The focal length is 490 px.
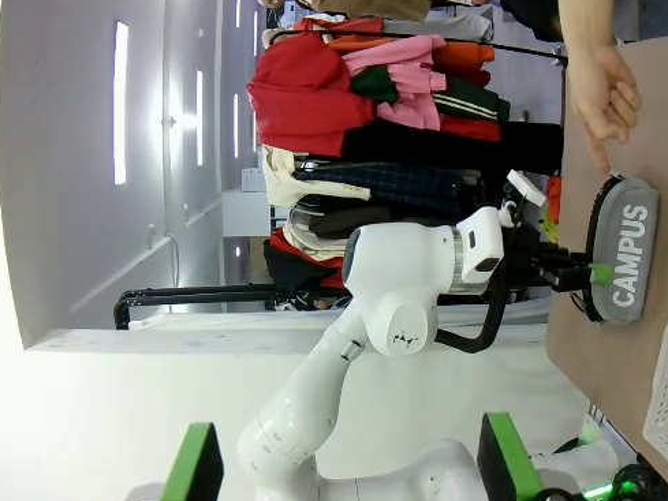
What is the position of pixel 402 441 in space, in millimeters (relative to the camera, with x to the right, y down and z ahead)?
(288, 804, 1976)

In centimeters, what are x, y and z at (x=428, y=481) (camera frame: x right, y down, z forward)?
(16.6, 40.6, 80.1)

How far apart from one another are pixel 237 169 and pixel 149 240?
2.76 metres

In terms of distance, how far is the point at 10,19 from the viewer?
1.61 m

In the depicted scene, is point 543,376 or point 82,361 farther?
point 543,376

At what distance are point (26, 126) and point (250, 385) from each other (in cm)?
149.9

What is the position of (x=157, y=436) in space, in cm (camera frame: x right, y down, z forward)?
(-73.8, 76.1, 187.7)

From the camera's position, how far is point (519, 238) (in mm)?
591

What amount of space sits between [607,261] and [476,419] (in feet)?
5.07

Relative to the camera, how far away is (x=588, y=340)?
2.543 feet

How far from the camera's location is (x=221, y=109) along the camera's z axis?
5.65 metres

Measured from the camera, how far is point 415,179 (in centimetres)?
178.2

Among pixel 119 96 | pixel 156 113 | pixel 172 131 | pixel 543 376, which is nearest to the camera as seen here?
pixel 543 376

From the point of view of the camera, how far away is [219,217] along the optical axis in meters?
5.58

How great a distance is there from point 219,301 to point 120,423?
2.245 ft

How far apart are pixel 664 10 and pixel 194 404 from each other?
94.92 inches

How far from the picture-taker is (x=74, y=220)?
2346mm

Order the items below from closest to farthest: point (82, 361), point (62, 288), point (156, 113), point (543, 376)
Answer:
point (82, 361)
point (543, 376)
point (62, 288)
point (156, 113)

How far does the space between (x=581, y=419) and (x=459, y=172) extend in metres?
1.27

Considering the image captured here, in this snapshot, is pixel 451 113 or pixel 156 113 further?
pixel 156 113

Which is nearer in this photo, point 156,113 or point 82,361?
point 82,361

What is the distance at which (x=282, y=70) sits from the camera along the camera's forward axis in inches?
67.06

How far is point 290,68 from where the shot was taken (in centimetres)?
168.7
